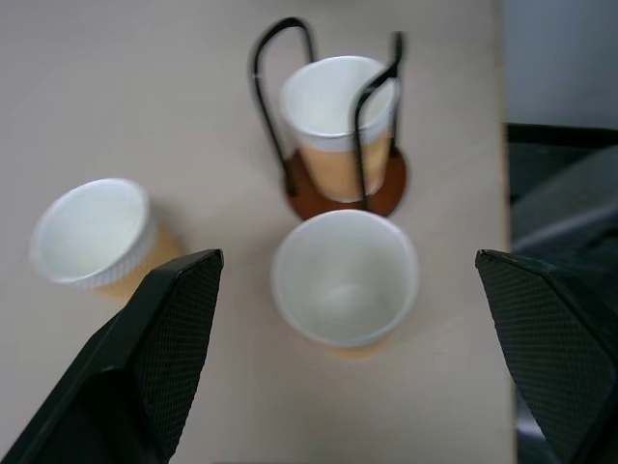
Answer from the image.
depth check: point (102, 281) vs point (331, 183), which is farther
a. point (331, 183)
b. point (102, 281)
a

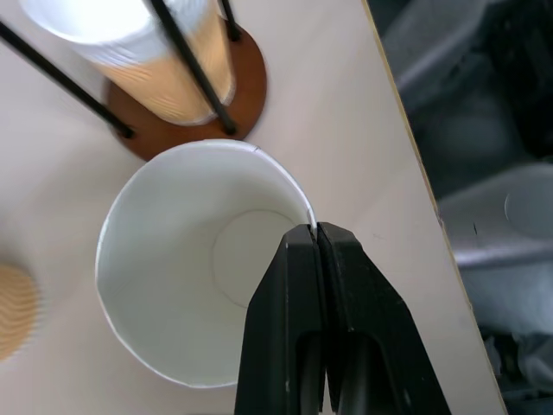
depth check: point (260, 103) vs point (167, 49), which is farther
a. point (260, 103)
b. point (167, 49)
a

